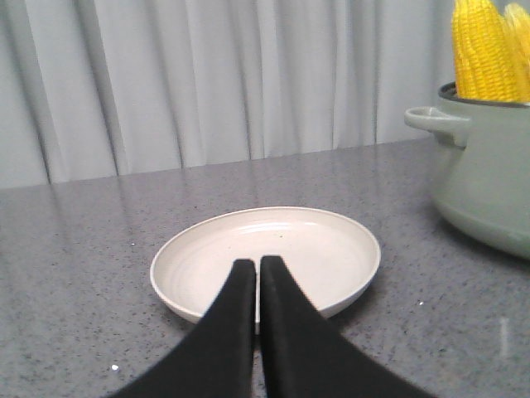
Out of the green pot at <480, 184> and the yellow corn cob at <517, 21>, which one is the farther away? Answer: The farther one is the yellow corn cob.
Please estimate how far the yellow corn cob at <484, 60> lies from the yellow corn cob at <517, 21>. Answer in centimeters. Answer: The distance is about 12.6 cm.
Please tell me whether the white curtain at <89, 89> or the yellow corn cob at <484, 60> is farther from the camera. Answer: the white curtain
